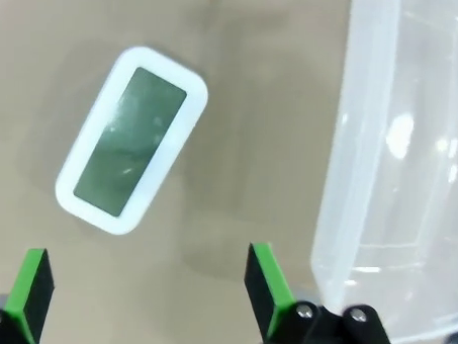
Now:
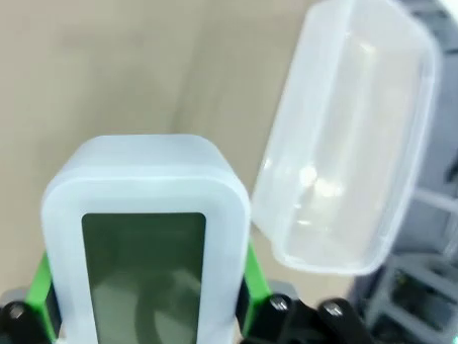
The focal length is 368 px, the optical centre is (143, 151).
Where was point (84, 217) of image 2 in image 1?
moved
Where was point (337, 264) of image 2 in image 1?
[422, 326]
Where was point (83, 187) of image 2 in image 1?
moved
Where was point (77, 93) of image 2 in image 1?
[62, 156]
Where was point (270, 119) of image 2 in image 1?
[327, 141]
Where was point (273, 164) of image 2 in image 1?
[333, 206]
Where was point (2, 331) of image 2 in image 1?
on the gripper
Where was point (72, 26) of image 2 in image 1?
[38, 80]
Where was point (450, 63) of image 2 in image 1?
out of view
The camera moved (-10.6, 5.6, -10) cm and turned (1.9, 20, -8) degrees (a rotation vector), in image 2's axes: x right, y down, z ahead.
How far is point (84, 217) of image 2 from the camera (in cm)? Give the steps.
Same point in image 1: it moved, so can't triangulate
Estimated depth ≈ 10.4 cm
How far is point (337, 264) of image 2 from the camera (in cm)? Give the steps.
Same point in image 1: (422, 326)
Lens distortion: too large to triangulate
Estimated depth ≈ 40.1 cm
